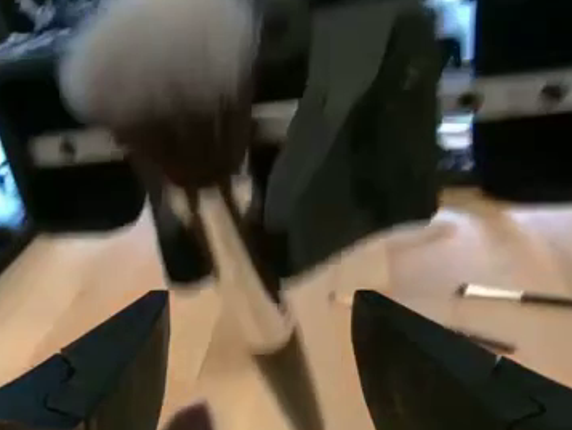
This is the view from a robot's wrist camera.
Range to the spot at pixel (460, 371)?
Answer: about 74 mm
For my depth test, please say which of the spot at pixel (36, 262) and the spot at pixel (492, 320) is the farther object.
Answer: the spot at pixel (36, 262)
I'm trying to figure out if the spot at pixel (18, 36) or the spot at pixel (225, 358) is closer to the camera. Which?
Answer: the spot at pixel (225, 358)
Which of these two is further from the camera: the spot at pixel (335, 414), the spot at pixel (56, 20)?
Answer: the spot at pixel (56, 20)
